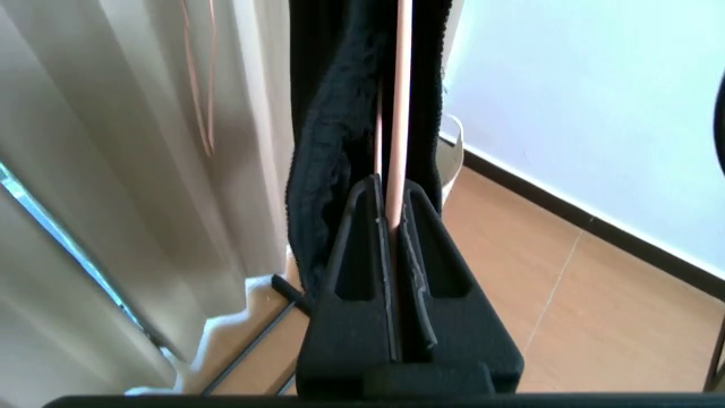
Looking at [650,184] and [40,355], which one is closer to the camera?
[40,355]

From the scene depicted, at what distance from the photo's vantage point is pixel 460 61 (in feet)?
4.892

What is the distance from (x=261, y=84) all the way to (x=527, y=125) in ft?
3.620

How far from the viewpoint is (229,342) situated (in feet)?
3.777

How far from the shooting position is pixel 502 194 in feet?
5.354

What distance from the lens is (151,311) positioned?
83.4 centimetres

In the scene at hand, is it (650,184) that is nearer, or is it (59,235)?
(59,235)

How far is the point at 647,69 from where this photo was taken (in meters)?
1.103

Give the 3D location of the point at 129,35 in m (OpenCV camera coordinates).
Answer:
(-0.339, -0.250, 0.537)

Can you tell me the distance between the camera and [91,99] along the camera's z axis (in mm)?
552

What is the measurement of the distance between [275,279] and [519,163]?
1111 mm

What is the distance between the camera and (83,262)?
65.0 centimetres

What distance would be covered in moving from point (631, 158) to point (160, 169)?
4.738 feet

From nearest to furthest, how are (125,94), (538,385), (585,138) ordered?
(125,94), (538,385), (585,138)

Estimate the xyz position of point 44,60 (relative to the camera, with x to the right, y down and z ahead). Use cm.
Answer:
(-42.0, -19.3, 48.7)

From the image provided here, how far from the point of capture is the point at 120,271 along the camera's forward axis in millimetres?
713

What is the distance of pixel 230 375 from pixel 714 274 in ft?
5.474

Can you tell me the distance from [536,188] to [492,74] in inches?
20.28

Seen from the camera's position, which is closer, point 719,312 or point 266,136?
point 266,136

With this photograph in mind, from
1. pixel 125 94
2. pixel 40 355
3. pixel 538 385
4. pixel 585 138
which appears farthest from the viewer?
pixel 585 138

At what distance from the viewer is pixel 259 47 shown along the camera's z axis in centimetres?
72.5

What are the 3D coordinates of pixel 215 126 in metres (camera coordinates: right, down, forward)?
(-0.302, -0.166, 0.773)

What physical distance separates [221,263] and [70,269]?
1.244 ft
